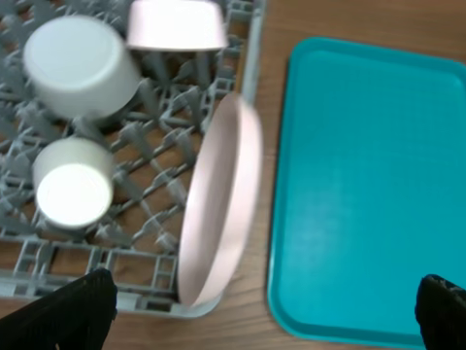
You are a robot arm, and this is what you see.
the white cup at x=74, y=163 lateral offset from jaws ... 16 cm to the left.
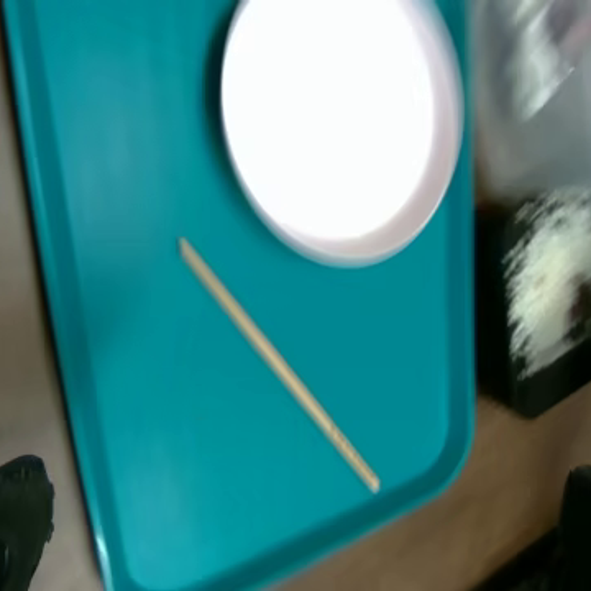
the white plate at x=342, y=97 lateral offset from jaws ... 2 cm to the right.
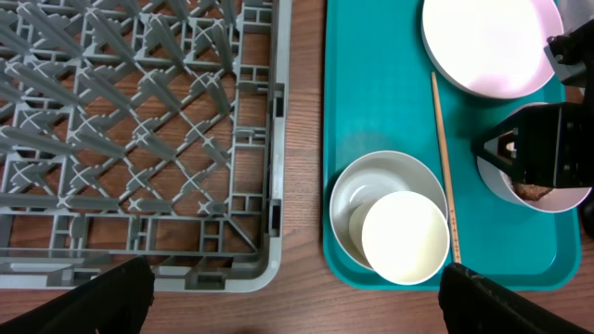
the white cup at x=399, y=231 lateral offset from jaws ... 9 cm to the right.
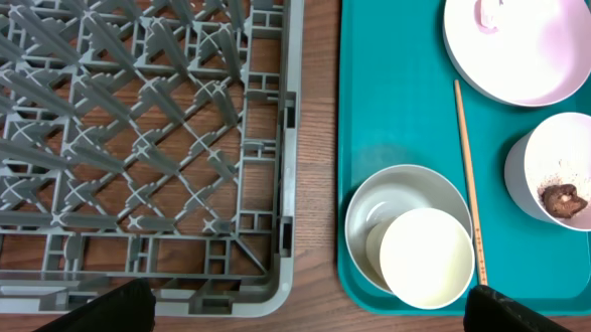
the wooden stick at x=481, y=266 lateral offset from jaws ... 18 cm to the right.
